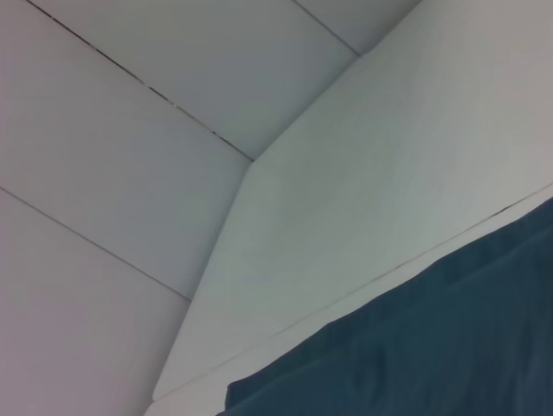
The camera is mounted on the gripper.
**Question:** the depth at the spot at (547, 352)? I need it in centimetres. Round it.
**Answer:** 33 cm

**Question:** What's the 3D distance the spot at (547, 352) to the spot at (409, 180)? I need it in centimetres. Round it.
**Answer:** 29 cm

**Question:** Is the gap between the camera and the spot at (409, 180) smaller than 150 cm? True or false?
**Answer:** true

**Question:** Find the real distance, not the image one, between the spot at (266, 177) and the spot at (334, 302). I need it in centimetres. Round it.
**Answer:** 57 cm

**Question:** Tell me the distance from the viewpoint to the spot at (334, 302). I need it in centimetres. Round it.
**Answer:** 59 cm

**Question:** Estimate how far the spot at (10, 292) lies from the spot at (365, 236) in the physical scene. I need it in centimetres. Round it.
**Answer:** 63 cm

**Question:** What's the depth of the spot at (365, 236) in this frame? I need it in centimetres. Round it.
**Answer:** 61 cm

